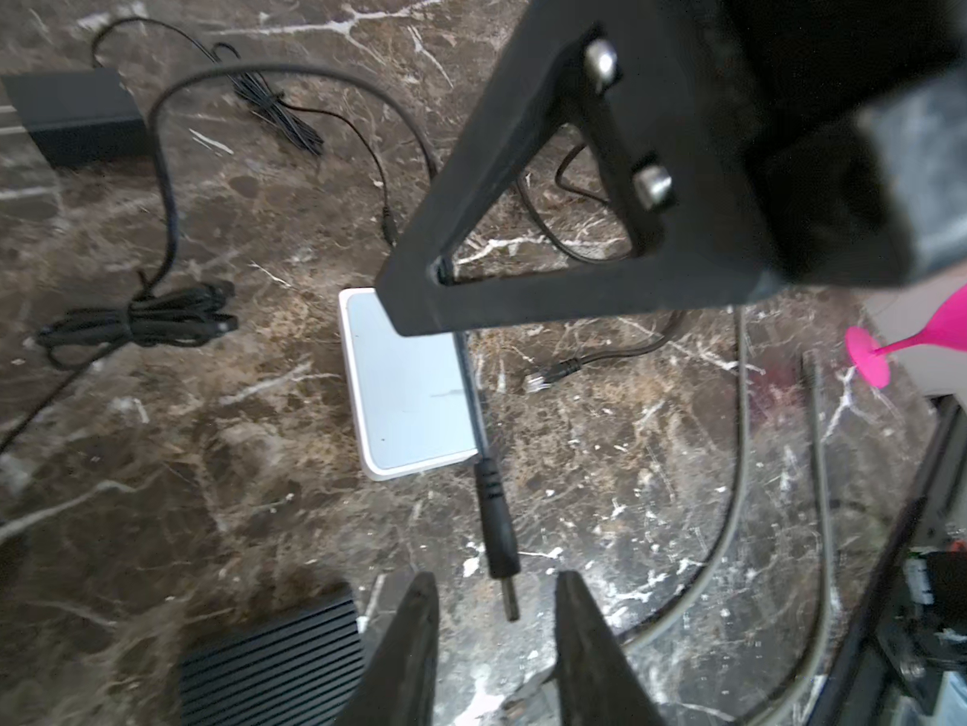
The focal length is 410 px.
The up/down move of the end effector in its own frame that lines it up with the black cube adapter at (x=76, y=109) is 10.3 cm up.
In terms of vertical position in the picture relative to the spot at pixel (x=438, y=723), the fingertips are further up.
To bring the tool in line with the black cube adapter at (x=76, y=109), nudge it left.
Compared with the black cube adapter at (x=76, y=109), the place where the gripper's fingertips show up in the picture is lower.
